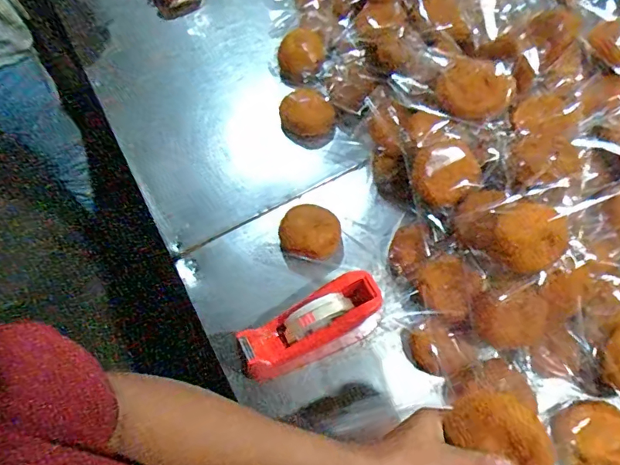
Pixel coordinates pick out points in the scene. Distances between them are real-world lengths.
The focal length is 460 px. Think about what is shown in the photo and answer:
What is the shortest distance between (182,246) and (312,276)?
215 mm

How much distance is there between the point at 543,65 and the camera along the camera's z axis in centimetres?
75.4

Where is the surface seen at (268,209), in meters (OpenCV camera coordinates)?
(-0.068, -0.038, 0.765)

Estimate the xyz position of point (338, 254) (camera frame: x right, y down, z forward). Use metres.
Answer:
(0.044, 0.033, 0.704)

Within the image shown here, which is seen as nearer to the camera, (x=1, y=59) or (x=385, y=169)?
(x=385, y=169)

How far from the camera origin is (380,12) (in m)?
0.816

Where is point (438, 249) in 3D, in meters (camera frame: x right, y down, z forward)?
(0.182, 0.024, 0.658)

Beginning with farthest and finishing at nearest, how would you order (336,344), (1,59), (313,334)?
(1,59)
(336,344)
(313,334)

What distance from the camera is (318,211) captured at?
0.709 meters

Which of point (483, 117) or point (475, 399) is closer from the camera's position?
point (475, 399)

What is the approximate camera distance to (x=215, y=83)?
0.893 meters

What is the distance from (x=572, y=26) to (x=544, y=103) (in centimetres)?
13.6

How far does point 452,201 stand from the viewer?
26.05 inches

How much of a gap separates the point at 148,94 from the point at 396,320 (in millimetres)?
642

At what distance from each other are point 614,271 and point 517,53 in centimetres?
37.0

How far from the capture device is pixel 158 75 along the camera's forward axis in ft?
3.037

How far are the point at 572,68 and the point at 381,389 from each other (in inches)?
24.06

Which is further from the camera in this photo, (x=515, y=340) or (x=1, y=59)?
(x=1, y=59)

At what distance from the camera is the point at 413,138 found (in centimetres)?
70.1

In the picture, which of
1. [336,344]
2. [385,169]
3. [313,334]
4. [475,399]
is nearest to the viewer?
[475,399]

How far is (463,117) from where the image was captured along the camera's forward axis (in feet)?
2.255

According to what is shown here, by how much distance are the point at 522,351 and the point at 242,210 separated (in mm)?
465

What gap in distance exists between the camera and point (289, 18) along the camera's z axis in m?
0.905
